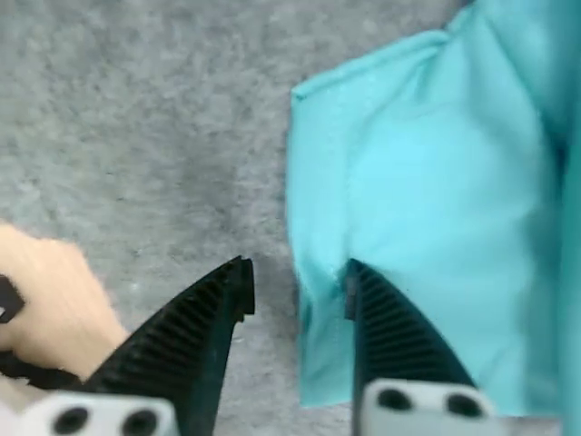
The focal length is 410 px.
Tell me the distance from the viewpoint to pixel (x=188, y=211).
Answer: Looks like 11.6 cm.
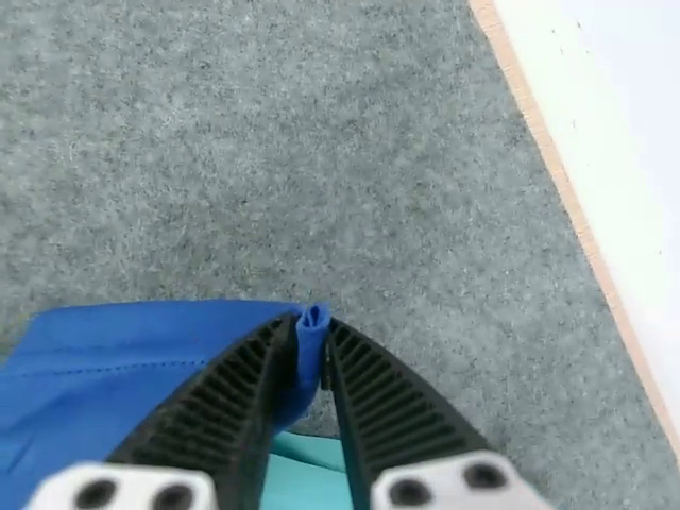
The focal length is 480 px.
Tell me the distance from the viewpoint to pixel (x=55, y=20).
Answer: Looks like 20.2 cm.
